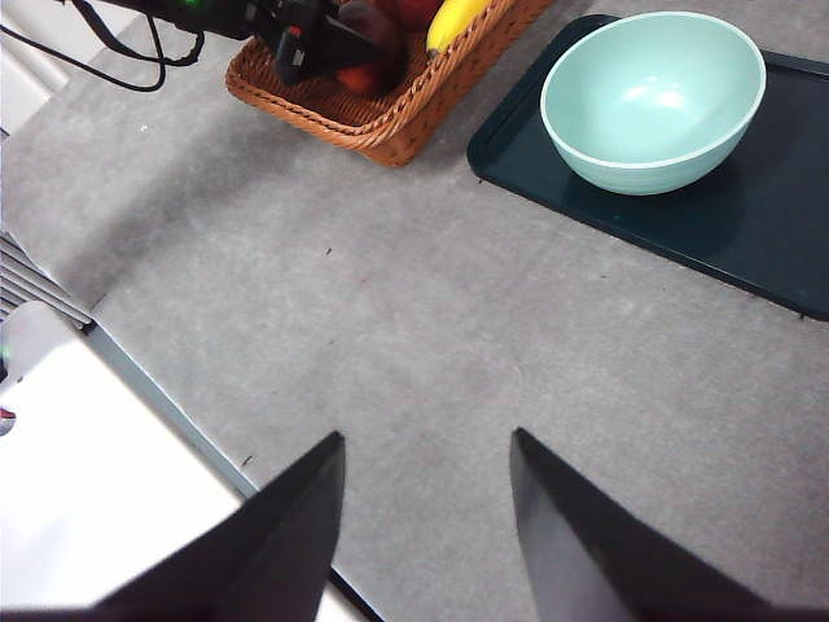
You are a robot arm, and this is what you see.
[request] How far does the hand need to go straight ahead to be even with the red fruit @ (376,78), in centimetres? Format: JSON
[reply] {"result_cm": 39.4}
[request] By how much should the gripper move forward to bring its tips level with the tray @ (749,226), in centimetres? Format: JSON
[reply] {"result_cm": 22.5}
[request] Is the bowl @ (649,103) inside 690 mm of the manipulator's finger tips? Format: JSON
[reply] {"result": true}
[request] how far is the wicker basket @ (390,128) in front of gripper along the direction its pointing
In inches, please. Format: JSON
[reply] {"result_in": 11.9}
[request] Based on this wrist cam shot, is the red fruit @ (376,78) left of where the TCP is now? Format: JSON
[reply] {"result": true}
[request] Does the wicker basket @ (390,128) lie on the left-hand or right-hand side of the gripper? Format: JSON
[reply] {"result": "left"}
